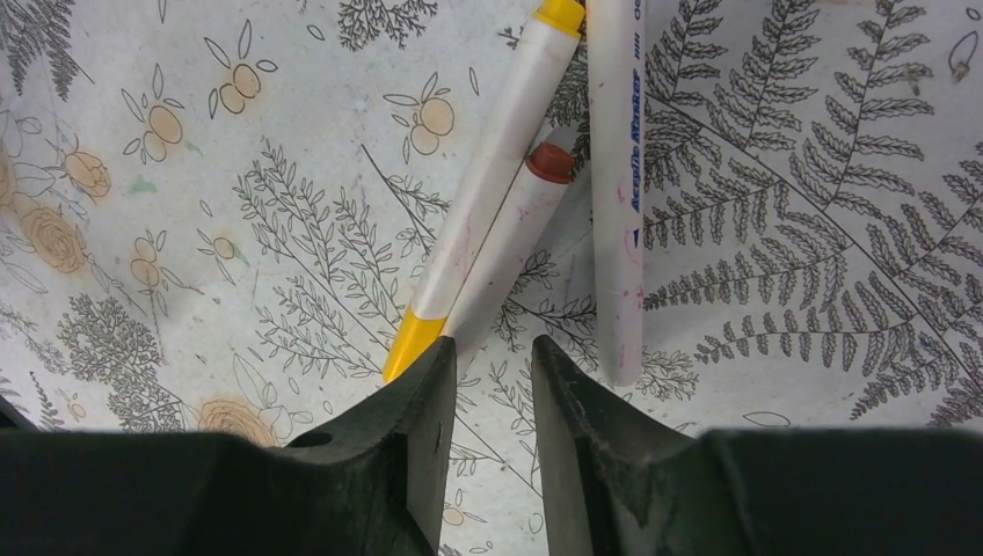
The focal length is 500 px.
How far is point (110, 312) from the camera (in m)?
0.204
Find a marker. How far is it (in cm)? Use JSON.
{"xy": [551, 35], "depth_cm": 11.5}
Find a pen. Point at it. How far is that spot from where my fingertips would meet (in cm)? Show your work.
Where the fingertips would meet: at (493, 345), depth: about 14.9 cm
Pen: at (537, 190), depth: about 12.5 cm
Ahead = object depth - fingertip depth = 12.5 - 14.9 = -2.4 cm
Right of the fingertips: about 1.1 cm
Down from the fingertips: about -4.2 cm
Straight-line distance = sqrt(ahead^2 + right^2 + down^2) = sqrt((-2.4)^2 + 1.1^2 + (-4.2)^2) = 5.0 cm
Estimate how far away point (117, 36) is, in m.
0.154
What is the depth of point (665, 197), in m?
0.130
